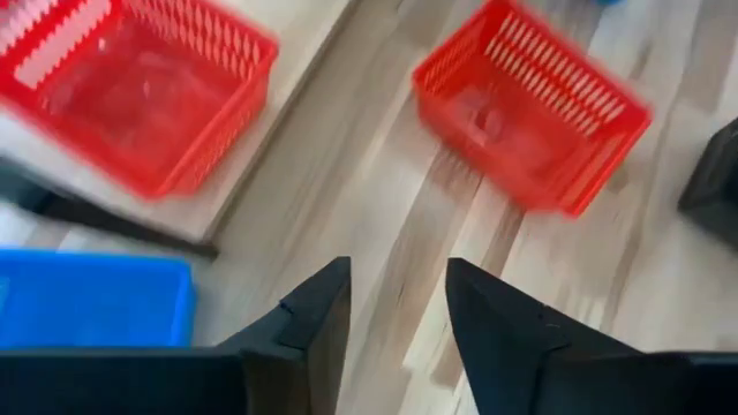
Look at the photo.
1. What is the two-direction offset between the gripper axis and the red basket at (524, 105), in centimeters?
Right: 12.4 cm, up: 3.1 cm
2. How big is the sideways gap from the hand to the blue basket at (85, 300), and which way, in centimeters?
Left: 21.7 cm
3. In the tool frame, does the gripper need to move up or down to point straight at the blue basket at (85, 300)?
Down
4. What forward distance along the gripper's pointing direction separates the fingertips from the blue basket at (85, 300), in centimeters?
Around 13.1 cm
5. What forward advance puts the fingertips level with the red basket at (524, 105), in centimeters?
Around 24.7 cm
